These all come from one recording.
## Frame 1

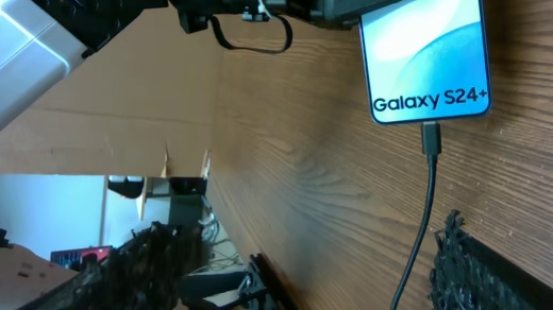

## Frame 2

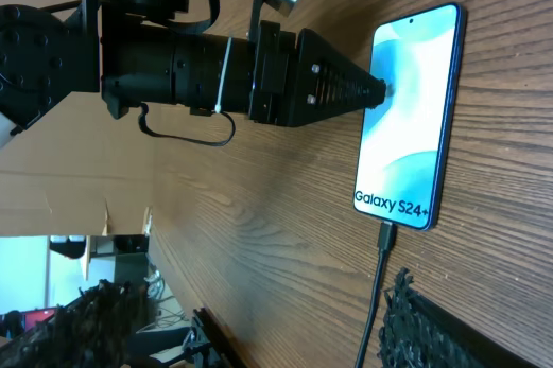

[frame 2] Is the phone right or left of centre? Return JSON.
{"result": "right"}
